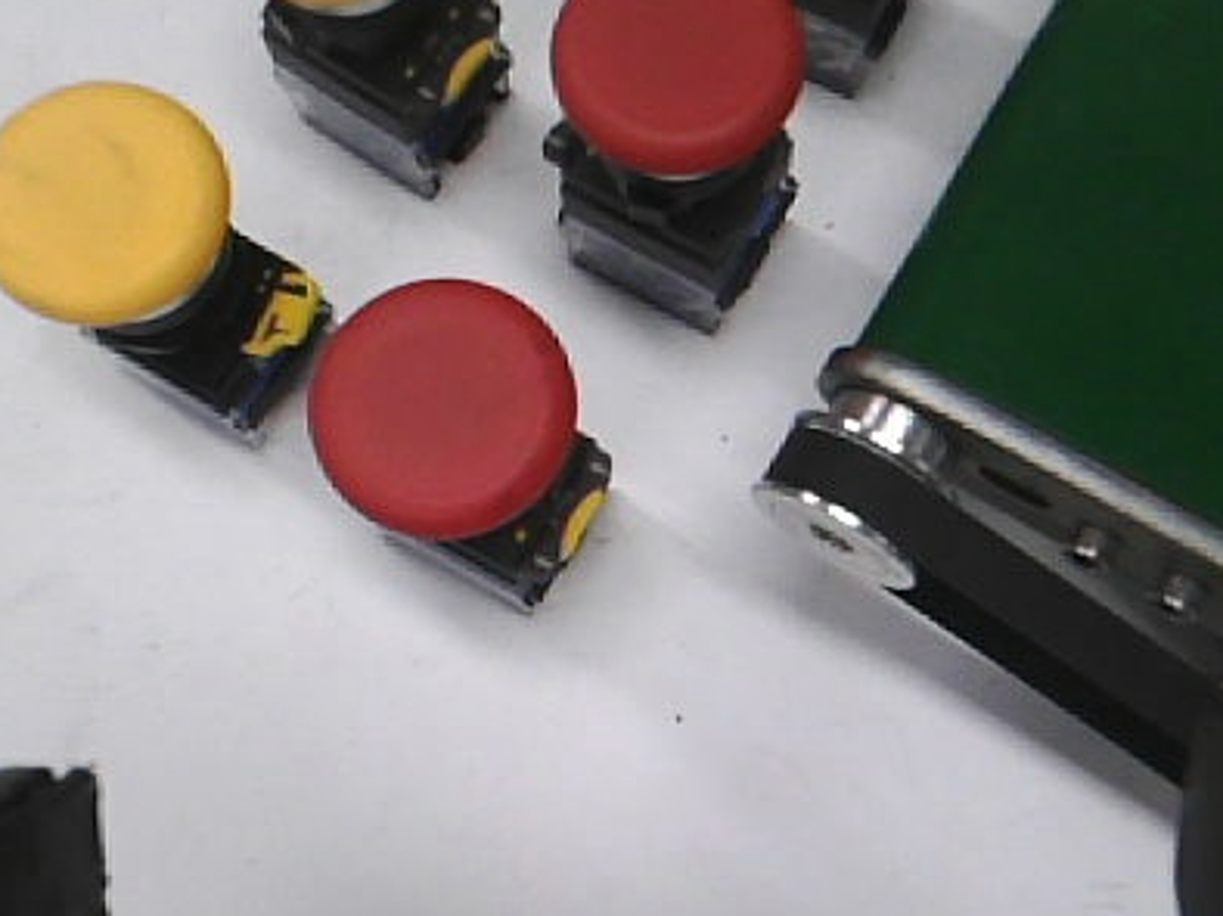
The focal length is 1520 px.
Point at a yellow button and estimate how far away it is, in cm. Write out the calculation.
Position in the image: (100, 187)
Edge pixels: (99, 82), (99, 324)
Size in the image = 324 - 82 = 242 px
Actual size: about 3.7 cm
Depth = focal length * actual size / size in the image = 1520 * 3.7 / 242 = 23.2 cm
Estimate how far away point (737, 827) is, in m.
0.274
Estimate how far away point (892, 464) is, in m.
0.215
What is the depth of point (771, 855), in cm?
27.2
